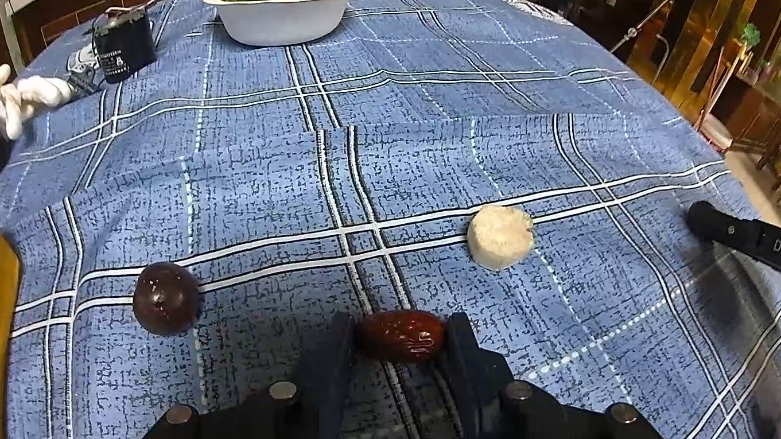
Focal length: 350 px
If the robot picked up the dark round plum, it would carry it to the red date by moving it to the right in the frame.
Distance to the camera of the dark round plum, compared with the dark jar: closer.
If the dark jar were picked up and set down at the pale banana slice, it would have traveled across the image to the right.
depth from camera, the red date vs the dark jar: closer
